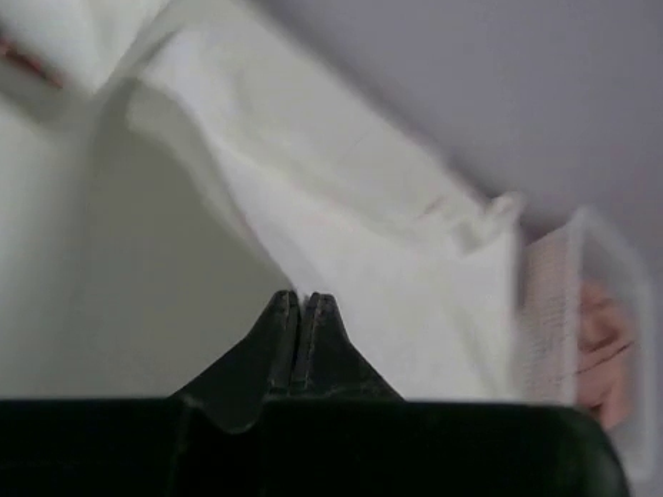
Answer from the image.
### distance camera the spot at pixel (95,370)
41.5 centimeters.

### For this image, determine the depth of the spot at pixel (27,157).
40.6 centimeters.

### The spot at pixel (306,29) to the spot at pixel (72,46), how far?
33.5 centimeters.

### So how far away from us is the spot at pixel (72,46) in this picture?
36.2 centimeters.

